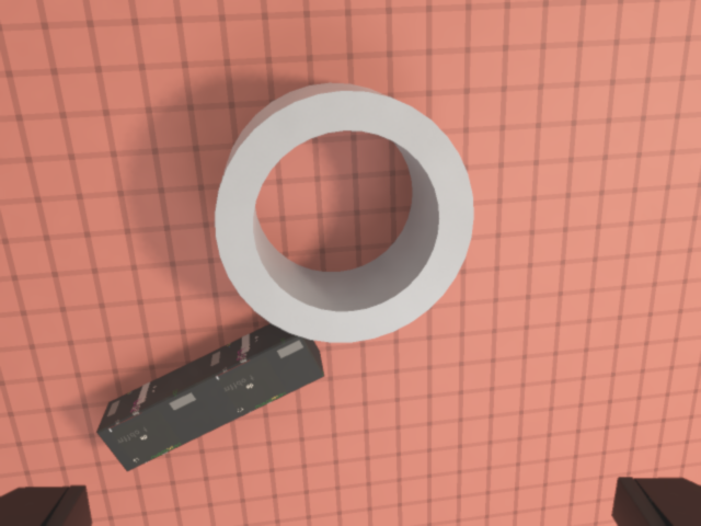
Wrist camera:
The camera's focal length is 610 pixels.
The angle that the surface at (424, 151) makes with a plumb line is 90 degrees.
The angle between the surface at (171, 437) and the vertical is 90 degrees.
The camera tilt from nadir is 21 degrees.
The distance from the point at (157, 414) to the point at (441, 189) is 0.17 m.
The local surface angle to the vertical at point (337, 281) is 0 degrees.
